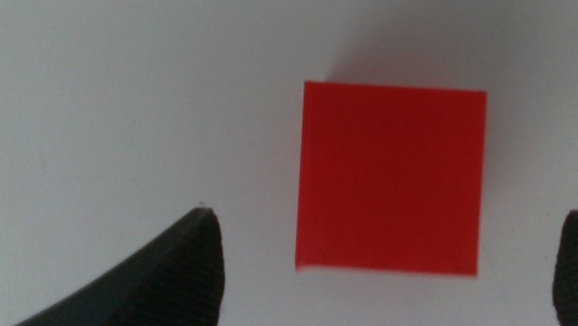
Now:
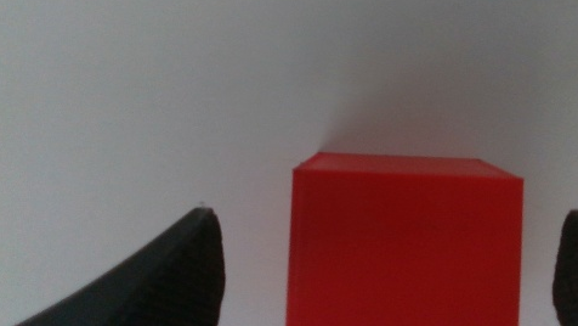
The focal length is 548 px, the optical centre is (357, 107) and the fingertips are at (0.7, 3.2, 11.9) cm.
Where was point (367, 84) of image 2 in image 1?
[366, 25]
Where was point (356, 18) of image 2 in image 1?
out of view
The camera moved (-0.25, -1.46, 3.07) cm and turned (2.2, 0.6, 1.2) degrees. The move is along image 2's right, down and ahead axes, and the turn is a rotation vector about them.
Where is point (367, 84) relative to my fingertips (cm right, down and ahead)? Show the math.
Match in image 1: (366, 25)
Lens distortion: small
With the camera's turn undone = (366, 25) rotated by (-2.2, -0.6, -1.2) degrees = (359, 46)
Disparity in y = 46 - 84 = -38 px
Pixels from centre = 46 - 107 = -61 px
Depth = (focal length * move down - pixels from centre * move ahead) / disparity = (548 * (-1.46) - (-61) * 3.07) / (-38) = (-800.08 - (-187.27)) / (-38) = -612.81 / (-38) = 16.1 cm
Right of the camera = (x - centre x) * depth / focal length = (367 - 357) * 16.1 / 548 = 0.3 cm
Down from the camera = (y - centre y) * depth / focal length = (84 - 107) * 16.1 / 548 = -0.7 cm
Offset = (right, down, depth) - fingertips = (0.3, -0.7, 16.1) - (0.7, 3.2, 11.9) = (-0.4, -3.9, 4.2) cm
Between the fingers? no
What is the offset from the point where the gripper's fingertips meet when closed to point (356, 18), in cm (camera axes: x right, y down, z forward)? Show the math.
Match in image 1: out of view, so can't triangulate
Estimated depth ≈ 16.4 cm
Right of the camera = (x - centre x) * depth / focal length = (356 - 357) * 16.4 / 548 = 0.0 cm
Down from the camera = (y - centre y) * depth / focal length = (18 - 107) * 16.4 / 548 = -2.7 cm
Offset = (right, down, depth) - fingertips = (0.0, -2.7, 16.4) - (0.7, 3.2, 11.9) = (-0.7, -5.9, 4.5) cm
Between the fingers? no
